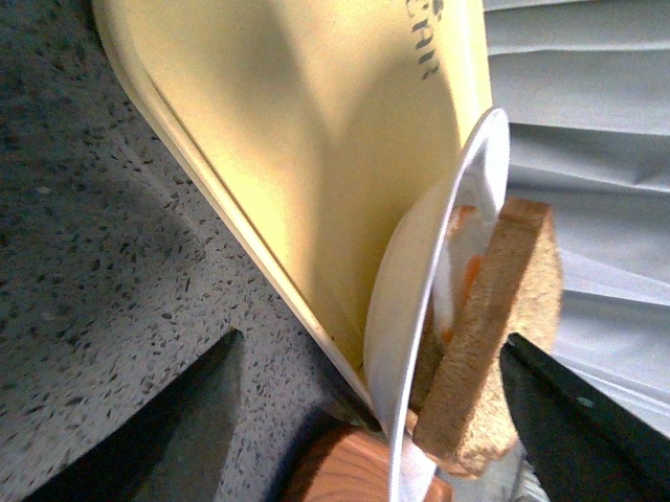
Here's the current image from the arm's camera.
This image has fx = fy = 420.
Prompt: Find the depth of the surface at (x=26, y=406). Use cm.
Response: approximately 8.9 cm

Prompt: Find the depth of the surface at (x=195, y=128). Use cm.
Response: approximately 11.0 cm

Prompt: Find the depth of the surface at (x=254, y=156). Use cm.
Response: approximately 13.1 cm

